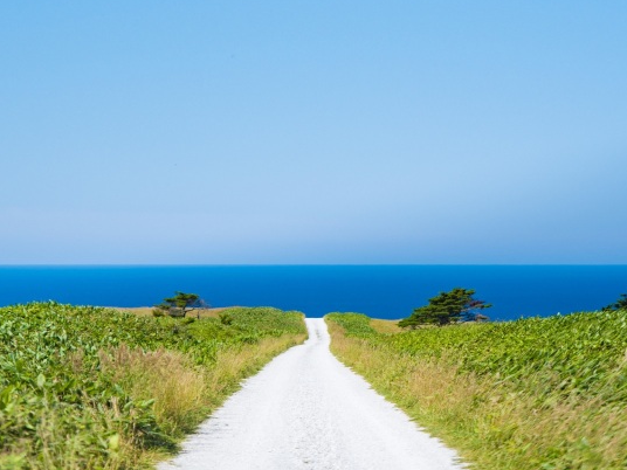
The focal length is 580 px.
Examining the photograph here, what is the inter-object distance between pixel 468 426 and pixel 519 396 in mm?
1206

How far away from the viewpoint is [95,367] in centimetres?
1311

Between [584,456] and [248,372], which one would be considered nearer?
[584,456]

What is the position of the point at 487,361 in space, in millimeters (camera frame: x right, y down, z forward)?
(4793, 3505, 16021)

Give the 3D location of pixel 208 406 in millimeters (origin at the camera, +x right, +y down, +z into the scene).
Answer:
(-2808, 4600, 15622)

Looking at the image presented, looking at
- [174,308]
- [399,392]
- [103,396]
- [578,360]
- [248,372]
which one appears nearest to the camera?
[103,396]

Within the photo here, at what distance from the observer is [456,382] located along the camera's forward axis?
14.9m

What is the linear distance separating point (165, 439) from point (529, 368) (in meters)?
8.15

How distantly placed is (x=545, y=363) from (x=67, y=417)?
1058 cm

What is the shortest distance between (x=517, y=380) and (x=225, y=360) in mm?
12552

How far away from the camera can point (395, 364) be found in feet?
70.9

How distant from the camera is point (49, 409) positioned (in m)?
8.30

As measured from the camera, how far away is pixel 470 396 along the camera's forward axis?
13.1 meters

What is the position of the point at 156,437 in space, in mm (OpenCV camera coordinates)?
(-2948, 3805, 10919)

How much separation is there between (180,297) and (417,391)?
60.9m

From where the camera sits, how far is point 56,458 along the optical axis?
7.35m

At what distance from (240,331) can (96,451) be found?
47.5 metres

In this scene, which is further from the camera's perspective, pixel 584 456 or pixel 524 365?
pixel 524 365

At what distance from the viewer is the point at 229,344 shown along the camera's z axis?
3141cm

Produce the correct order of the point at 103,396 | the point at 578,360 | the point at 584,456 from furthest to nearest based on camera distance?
the point at 578,360
the point at 103,396
the point at 584,456

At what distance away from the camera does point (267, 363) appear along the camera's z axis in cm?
3071

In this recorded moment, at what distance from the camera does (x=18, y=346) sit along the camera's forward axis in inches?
645

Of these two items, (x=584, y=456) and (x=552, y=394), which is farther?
(x=552, y=394)
